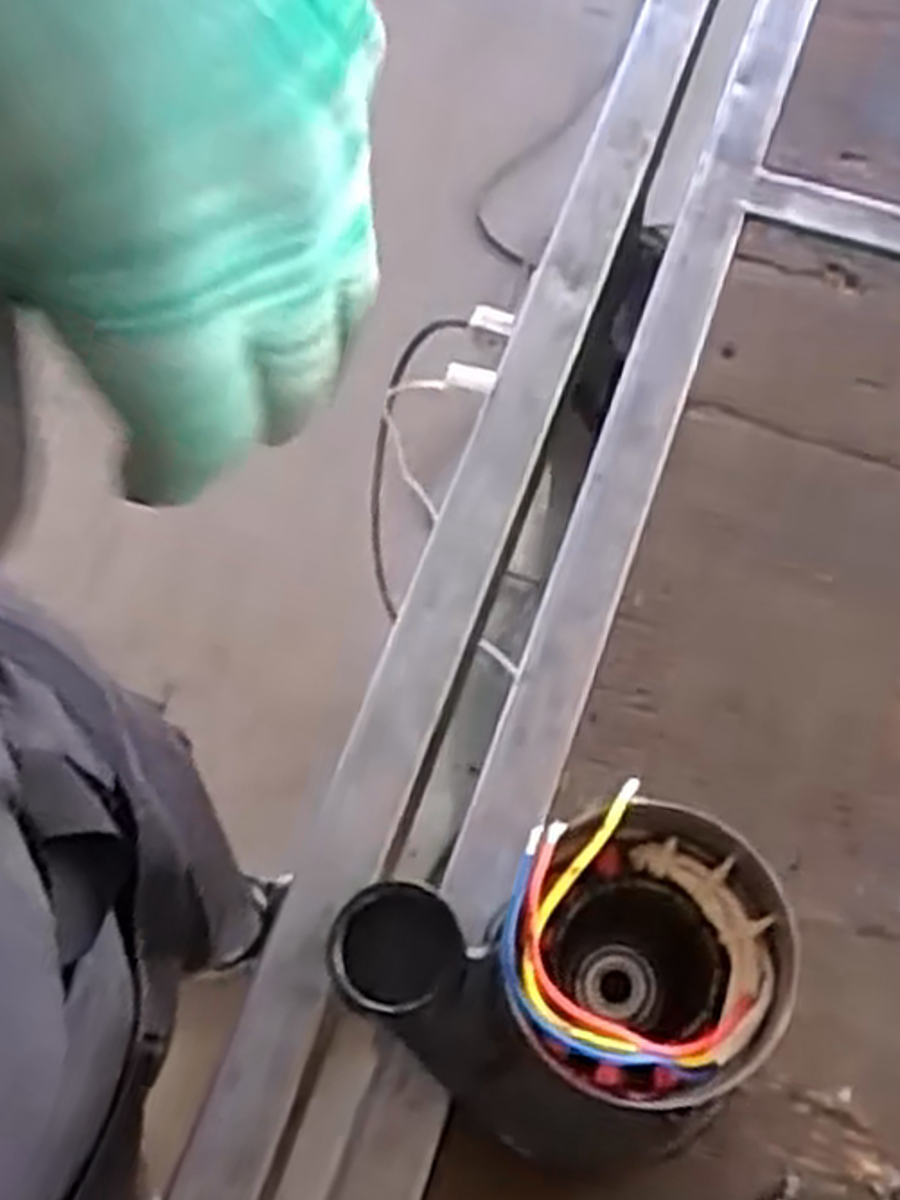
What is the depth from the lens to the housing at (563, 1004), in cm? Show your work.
Edges: (374, 882), (670, 1155)
Real span across the view ≈ 14.8 cm
Span in pixels = sqrt((670 - 374)^2 + (1155 - 882)^2) = 403 px
Focal length ≈ 1330 px
Distance from the camera = focal length * real span / span in pixels = 1330 * 14.8 / 403 = 48.8 cm
